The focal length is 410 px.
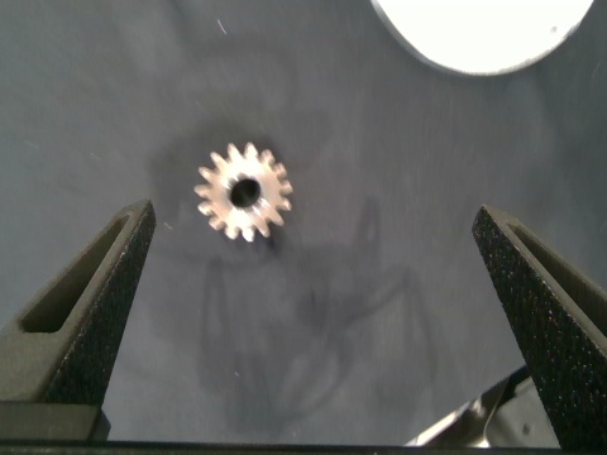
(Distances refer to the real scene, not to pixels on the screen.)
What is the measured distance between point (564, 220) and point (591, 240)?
0.083 feet

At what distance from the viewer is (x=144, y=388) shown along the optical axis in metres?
0.216

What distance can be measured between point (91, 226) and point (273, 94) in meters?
0.111

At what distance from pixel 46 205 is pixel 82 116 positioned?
1.80 inches

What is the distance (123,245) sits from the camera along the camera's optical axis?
0.098 metres

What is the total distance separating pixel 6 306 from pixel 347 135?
191 millimetres

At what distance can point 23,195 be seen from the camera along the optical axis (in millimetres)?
185

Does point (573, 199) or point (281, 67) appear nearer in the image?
point (281, 67)

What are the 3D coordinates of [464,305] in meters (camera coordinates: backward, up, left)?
(-0.253, -0.047, -0.097)

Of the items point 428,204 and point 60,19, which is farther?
point 428,204

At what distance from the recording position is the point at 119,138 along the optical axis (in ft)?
0.627

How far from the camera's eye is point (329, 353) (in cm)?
23.8

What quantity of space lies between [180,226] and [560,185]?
0.223m

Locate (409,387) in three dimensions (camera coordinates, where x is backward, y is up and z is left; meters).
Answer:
(-0.255, -0.098, -0.064)

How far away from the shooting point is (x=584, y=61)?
0.242 meters

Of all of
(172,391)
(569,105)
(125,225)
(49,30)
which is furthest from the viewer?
(569,105)

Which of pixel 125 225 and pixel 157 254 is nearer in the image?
pixel 125 225

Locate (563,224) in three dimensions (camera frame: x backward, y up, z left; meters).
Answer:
(-0.259, 0.002, -0.159)

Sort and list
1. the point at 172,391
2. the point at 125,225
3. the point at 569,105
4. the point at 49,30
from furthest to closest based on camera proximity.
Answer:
the point at 569,105, the point at 172,391, the point at 49,30, the point at 125,225

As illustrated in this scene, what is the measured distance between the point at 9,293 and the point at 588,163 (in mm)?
329

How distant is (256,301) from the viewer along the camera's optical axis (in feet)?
0.729

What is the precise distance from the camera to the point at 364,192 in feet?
0.739

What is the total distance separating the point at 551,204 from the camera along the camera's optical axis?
25.4cm
